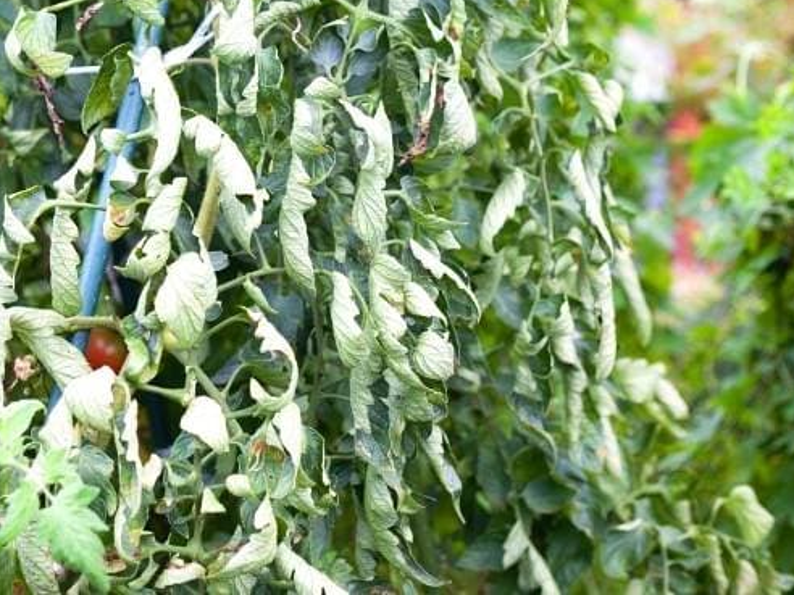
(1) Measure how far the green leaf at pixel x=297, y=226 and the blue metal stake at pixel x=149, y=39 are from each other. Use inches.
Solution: around 7.3 inches
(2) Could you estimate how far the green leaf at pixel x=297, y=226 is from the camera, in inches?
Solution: around 52.9 inches
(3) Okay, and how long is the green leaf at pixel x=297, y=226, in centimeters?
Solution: around 8.0 centimeters
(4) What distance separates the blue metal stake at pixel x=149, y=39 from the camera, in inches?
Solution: around 57.5 inches
